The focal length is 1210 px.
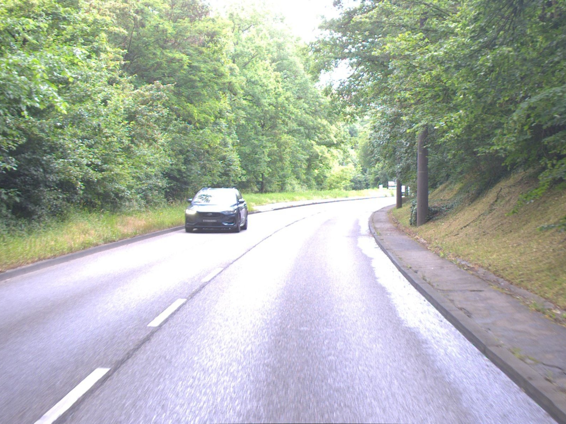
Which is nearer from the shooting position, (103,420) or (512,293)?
(103,420)

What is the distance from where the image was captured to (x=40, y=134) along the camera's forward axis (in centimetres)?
2783

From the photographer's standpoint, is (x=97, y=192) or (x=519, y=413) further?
(x=97, y=192)

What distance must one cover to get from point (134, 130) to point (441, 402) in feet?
86.6

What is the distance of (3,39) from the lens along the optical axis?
24.9 metres

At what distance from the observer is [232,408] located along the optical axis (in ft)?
28.1

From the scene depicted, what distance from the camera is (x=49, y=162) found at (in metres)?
29.2

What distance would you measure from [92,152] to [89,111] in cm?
208

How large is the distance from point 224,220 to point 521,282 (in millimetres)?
23949

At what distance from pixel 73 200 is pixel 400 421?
25569mm

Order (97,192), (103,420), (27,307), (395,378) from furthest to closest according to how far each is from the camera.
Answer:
(97,192) > (27,307) > (395,378) > (103,420)

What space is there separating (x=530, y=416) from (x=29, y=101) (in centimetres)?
1973

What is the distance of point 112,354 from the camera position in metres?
11.0

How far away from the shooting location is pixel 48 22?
2785 centimetres

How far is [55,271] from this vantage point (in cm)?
2160

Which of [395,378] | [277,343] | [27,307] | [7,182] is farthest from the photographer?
[7,182]

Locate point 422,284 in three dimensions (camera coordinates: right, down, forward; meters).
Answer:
(2.11, 1.09, 18.24)

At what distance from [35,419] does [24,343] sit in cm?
397

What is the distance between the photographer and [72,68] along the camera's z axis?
83.0 feet

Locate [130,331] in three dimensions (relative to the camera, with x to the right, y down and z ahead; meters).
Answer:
(-1.59, 1.24, 12.65)

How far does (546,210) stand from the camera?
26.1 metres

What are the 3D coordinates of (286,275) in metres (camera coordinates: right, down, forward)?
(0.07, 1.08, 20.86)

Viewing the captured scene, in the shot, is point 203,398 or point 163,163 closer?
point 203,398
